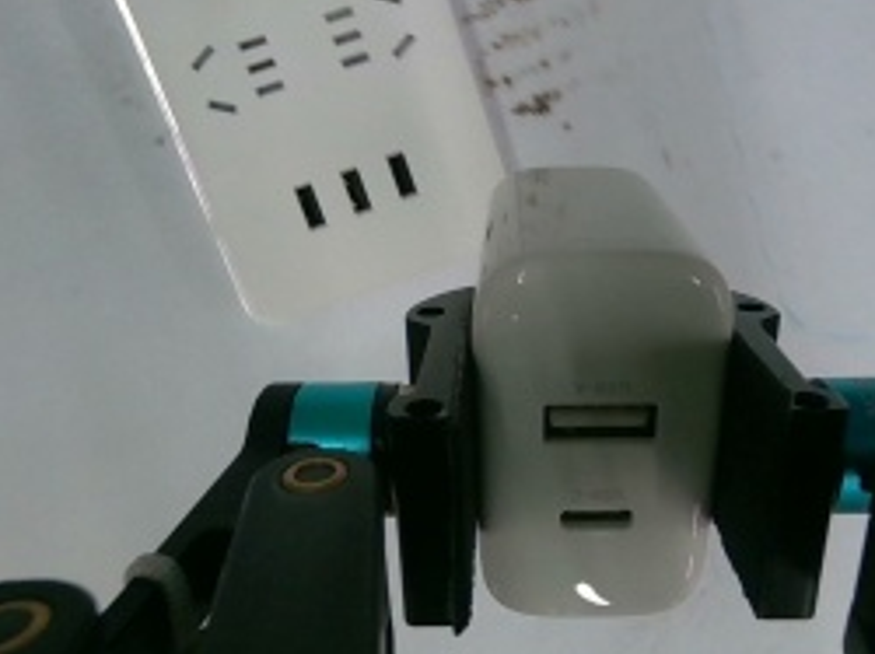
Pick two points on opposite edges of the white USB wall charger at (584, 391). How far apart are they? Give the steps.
Actual span ≈ 3.1 cm
Edge pixels: (481, 391), (719, 391)
Apparent span = 719 − 481 = 238 px
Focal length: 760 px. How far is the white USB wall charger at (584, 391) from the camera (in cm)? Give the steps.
Depth = focal length × actual span / apparent span = 760 × 3.1 / 238 = 9.9 cm
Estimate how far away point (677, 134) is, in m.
0.255
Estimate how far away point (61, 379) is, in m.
0.246
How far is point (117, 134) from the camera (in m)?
0.234
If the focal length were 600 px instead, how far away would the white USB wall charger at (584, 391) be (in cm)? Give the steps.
Depth = focal length × actual span / apparent span = 600 × 3.1 / 238 = 7.8 cm
